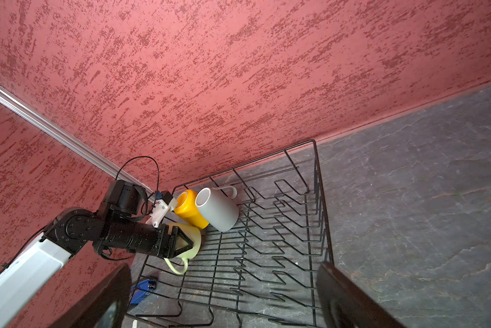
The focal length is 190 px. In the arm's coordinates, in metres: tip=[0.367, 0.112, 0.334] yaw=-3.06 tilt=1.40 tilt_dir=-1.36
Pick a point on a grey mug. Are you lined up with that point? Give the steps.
Grey mug: at (217, 210)
Where the gripper would land if it went straight down: below the image
Gap right in the image ≈ -0.178 m
Gap up in the image ≈ 0.258 m
Image right, in the arm's axes = (cos(yaw), sin(yaw)) = (cos(-3.06), sin(-3.06)) = (-0.997, -0.082)
Image up, in the arm's axes = (-sin(yaw), cos(yaw)) = (0.082, -0.997)
Move = gap right · image right + gap up · image up = -0.178 · (-0.997, -0.082) + 0.258 · (0.082, -0.997) = (0.199, -0.243) m
New position = tip + move = (0.367, 0.112) + (0.199, -0.243) = (0.566, -0.131) m
Distance to move = √(0.199² + (-0.243)²) = 0.314 m
Lined up (within 0.02 m)? 0.314 ≥ 0.02, so no
